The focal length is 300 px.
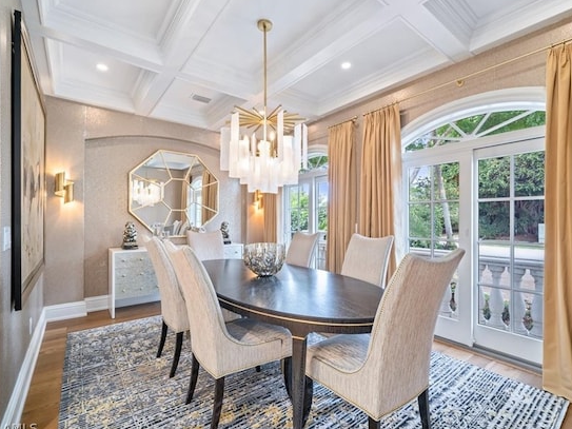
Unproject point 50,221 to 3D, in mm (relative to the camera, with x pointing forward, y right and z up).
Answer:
(3740, -2832, -89)

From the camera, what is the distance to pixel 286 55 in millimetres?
2892

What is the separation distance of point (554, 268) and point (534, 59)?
5.17ft

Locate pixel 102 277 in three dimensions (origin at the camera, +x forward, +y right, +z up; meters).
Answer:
(4.16, -2.47, -0.85)

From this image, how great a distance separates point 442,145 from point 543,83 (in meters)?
0.92

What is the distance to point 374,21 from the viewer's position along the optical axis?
7.05 ft

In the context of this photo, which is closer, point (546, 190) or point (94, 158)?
point (546, 190)

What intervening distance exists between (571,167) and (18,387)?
3847mm

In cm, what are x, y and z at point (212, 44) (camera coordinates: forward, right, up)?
(278, -67, 156)

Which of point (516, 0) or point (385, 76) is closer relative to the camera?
point (516, 0)

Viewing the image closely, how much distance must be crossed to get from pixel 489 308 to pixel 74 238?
187 inches

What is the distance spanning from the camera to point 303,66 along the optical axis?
282 centimetres

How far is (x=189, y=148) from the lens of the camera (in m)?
4.93

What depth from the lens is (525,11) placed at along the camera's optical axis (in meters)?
2.11

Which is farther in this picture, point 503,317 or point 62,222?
point 62,222

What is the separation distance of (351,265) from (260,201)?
3.08 meters

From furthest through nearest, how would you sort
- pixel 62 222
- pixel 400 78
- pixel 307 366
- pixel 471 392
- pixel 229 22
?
pixel 62 222 → pixel 400 78 → pixel 229 22 → pixel 471 392 → pixel 307 366

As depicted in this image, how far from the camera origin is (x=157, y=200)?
460 cm

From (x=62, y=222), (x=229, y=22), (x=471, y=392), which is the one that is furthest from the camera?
(x=62, y=222)

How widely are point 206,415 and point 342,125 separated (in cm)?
327

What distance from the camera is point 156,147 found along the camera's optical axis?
4.62 meters

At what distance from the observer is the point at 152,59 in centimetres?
280

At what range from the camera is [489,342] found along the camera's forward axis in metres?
2.64
